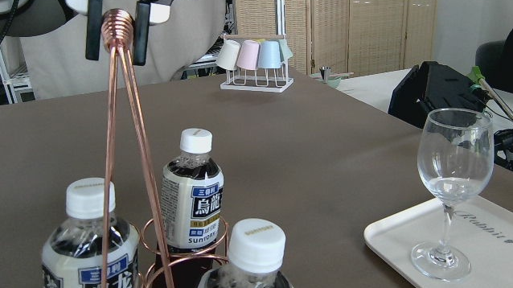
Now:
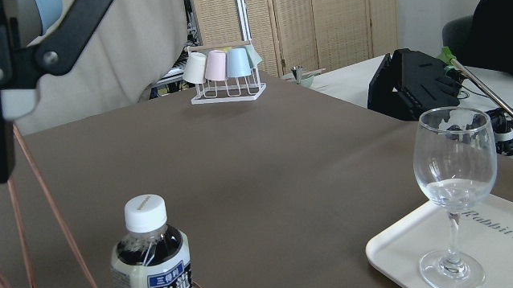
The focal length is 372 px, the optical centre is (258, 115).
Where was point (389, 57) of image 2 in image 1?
[417, 68]
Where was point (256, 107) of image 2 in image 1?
[281, 99]
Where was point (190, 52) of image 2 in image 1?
[226, 39]
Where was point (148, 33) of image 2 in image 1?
[187, 18]
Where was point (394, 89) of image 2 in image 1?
[417, 100]
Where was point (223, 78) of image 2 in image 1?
[254, 68]
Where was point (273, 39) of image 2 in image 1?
[306, 39]
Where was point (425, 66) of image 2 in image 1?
[451, 81]
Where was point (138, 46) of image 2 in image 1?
[177, 29]
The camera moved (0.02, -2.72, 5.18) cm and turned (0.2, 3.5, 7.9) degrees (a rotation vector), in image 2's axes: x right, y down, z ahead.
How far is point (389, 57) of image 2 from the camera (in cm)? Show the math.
In image 1: (417, 68)
Lens distortion: small
With the camera's turn undone = (417, 68) rotated by (-0.2, -3.5, -7.9) degrees = (383, 51)
Shift in x = 383 - 389 = -6 px, too small to triangulate
Depth: about 112.6 cm
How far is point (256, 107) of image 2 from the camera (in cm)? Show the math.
In image 1: (281, 99)
Lens distortion: small
With the camera's turn undone = (281, 99) rotated by (-0.2, -3.5, -7.9) degrees = (256, 99)
Shift in y = 99 - 107 = -8 px, too small to triangulate
Depth: about 108.6 cm
